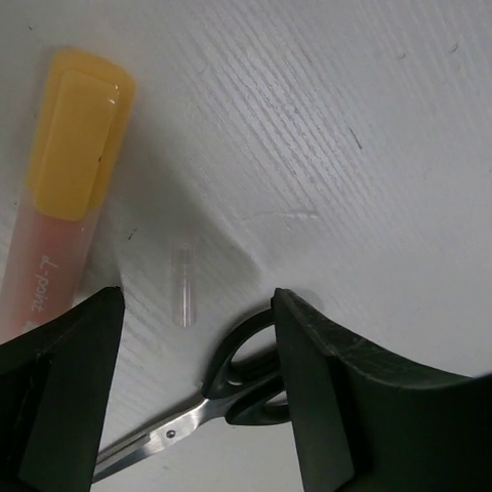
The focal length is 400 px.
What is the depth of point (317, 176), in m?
0.14
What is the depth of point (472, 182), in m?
0.16
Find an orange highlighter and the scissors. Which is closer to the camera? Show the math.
Orange highlighter: at (88, 101), depth ≈ 10.5 cm
Scissors: at (238, 390), depth ≈ 17.6 cm
Compare the depths: 10.5 < 17.6
Closer: orange highlighter
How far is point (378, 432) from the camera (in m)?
0.06
